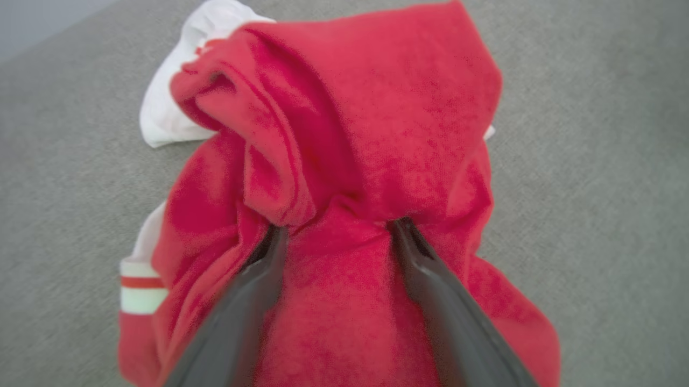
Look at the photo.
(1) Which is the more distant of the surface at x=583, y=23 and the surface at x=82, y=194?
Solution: The surface at x=583, y=23.
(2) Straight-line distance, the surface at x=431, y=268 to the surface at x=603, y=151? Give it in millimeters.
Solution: 165 millimetres.
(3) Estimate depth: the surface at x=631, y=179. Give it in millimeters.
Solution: 154 millimetres.
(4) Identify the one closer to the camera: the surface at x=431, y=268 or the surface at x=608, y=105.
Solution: The surface at x=431, y=268.
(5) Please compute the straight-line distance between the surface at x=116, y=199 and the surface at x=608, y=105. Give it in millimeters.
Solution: 299 millimetres.
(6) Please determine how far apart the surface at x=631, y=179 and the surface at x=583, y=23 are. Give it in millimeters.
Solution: 125 millimetres.
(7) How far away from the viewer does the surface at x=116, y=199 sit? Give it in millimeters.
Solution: 129 millimetres.
